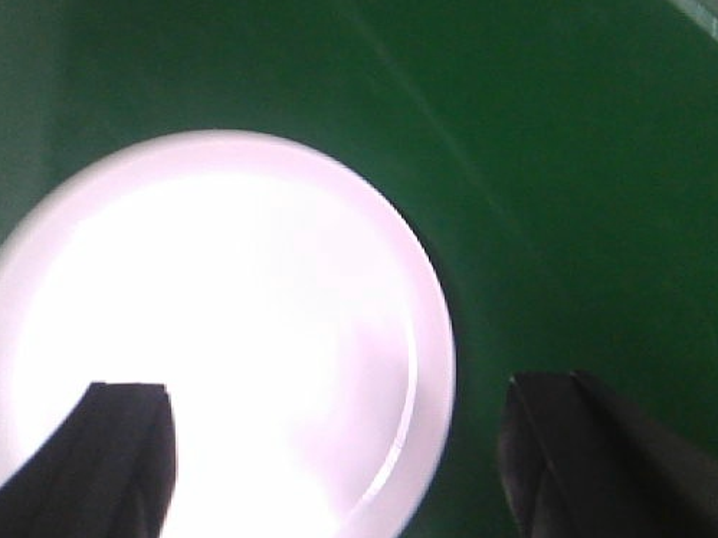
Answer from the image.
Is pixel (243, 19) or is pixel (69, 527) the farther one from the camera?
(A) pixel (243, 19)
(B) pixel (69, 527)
(A) pixel (243, 19)
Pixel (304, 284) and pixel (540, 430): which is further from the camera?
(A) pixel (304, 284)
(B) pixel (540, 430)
(A) pixel (304, 284)
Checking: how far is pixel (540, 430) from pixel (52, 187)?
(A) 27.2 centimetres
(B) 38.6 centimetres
(A) 27.2 centimetres
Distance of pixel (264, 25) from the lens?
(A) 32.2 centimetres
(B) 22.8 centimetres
(A) 32.2 centimetres
